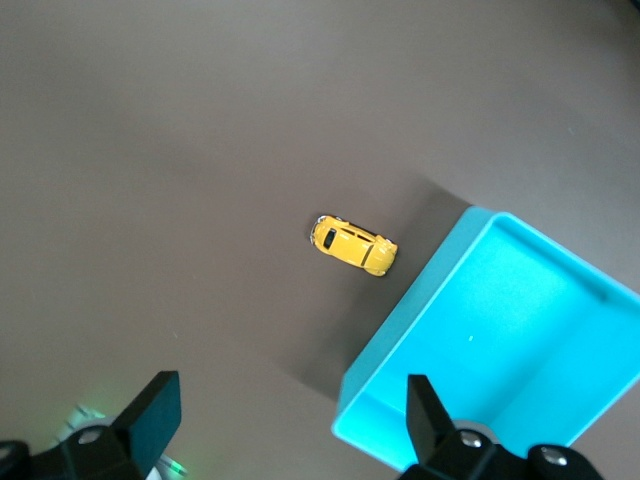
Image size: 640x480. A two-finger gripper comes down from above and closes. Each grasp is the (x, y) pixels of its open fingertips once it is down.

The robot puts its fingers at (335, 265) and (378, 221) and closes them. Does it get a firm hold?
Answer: Yes

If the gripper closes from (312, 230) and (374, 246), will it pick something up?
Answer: No

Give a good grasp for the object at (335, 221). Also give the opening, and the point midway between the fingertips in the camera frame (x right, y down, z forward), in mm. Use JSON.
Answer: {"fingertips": [[343, 264], [364, 221]], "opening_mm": 62, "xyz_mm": [39, 2, 489]}

